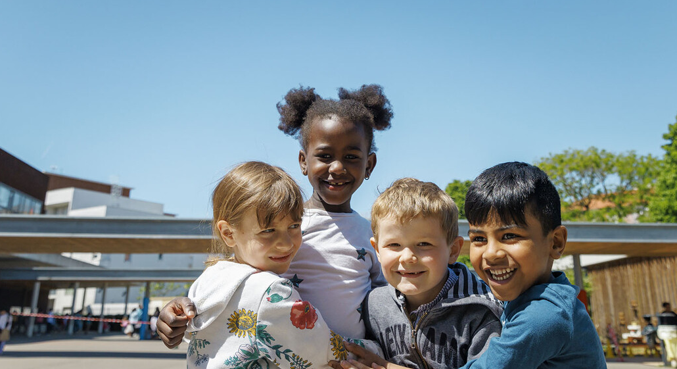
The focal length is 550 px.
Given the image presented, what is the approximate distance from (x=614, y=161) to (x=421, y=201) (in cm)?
3713

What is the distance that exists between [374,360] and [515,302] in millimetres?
536

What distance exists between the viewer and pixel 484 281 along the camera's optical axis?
6.47 feet

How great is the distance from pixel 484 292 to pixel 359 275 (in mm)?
536

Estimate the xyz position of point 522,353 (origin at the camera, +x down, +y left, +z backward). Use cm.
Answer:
(47, -51, -149)

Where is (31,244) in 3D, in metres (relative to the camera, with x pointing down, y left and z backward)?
(1.78, 9.13, -16.84)

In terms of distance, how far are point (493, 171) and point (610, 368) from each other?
1462 cm

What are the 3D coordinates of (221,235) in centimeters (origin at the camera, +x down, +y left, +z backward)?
(19, 44, -208)

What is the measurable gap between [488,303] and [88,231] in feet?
49.3

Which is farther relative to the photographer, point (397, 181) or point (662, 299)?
point (662, 299)

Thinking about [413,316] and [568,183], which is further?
[568,183]

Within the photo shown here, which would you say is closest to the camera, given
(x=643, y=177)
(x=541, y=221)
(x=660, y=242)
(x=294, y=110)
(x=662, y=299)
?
(x=541, y=221)

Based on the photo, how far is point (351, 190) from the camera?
2.53m

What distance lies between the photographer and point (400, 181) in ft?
6.84

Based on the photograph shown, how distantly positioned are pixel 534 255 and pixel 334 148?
1168 mm

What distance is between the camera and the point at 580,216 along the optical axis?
33227 millimetres

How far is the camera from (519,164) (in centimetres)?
174

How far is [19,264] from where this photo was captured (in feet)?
90.8

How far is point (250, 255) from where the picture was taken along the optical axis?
1975 mm

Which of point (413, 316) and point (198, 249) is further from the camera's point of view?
point (198, 249)

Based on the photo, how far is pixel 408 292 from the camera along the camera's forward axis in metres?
1.88

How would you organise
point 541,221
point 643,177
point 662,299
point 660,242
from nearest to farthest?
point 541,221
point 660,242
point 662,299
point 643,177

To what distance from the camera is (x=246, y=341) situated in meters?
1.83
